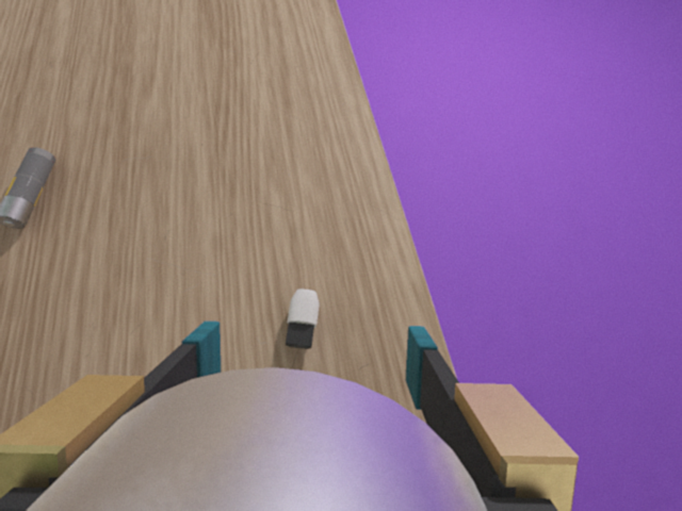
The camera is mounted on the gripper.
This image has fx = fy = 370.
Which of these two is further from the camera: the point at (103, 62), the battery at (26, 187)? The point at (103, 62)
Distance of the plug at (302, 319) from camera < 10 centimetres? No
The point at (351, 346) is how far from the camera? 20.2 centimetres
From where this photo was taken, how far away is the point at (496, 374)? 113.0 centimetres
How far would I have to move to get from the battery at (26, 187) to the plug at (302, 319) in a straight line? 17.9 centimetres
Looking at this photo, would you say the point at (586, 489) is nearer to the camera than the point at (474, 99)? Yes
